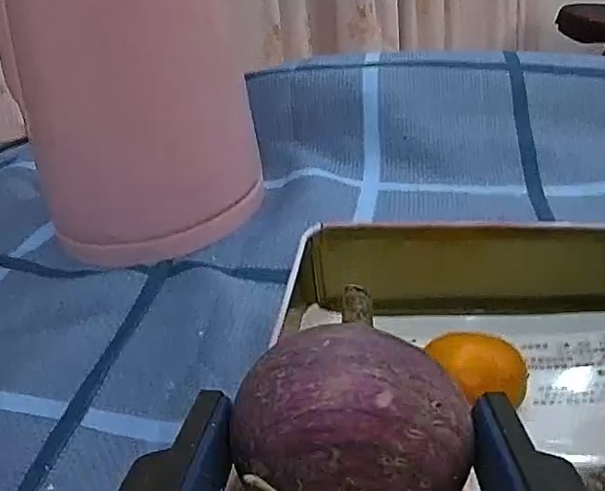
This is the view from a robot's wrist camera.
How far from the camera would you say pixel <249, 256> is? ~11.8 in
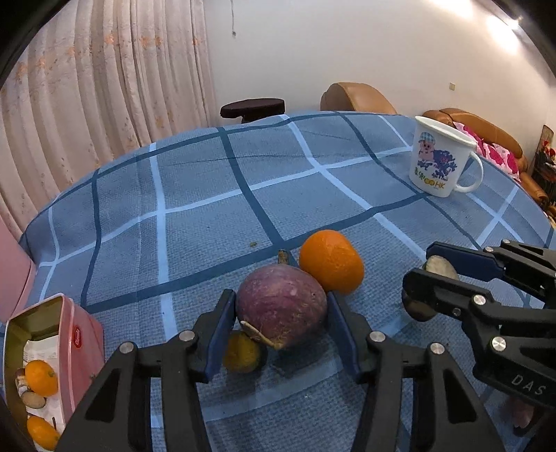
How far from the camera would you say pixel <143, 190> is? ~9.2 in
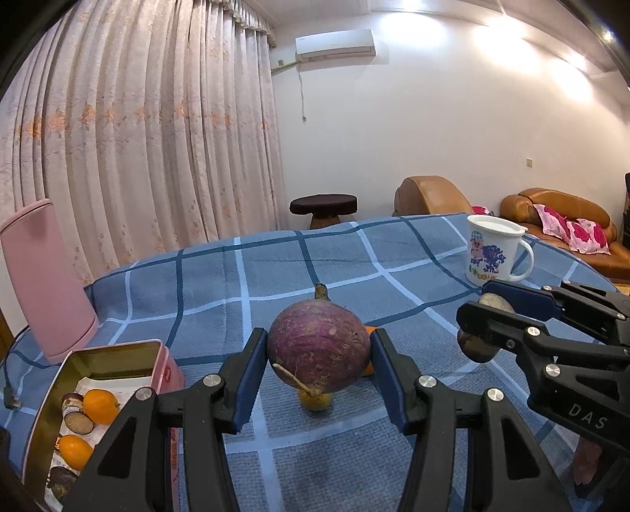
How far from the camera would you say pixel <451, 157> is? ~80.6 in
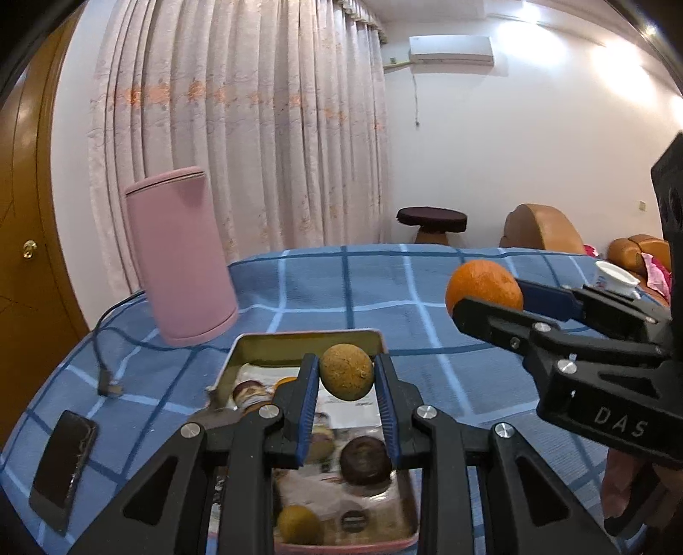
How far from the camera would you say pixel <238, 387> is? ~8.1 in
